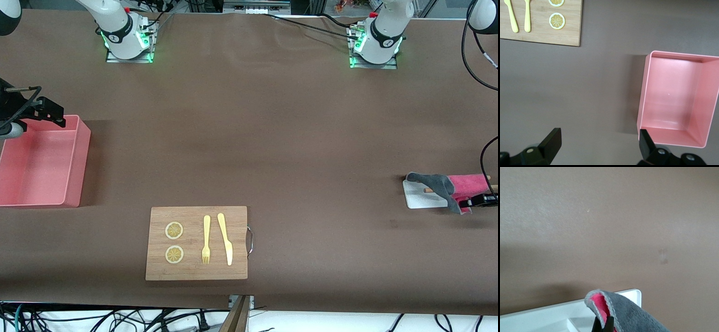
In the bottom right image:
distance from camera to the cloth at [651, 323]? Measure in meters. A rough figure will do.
Approximately 0.16 meters
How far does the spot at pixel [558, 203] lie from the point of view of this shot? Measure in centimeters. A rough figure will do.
Approximately 23 centimeters
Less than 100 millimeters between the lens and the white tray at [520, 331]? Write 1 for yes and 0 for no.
0
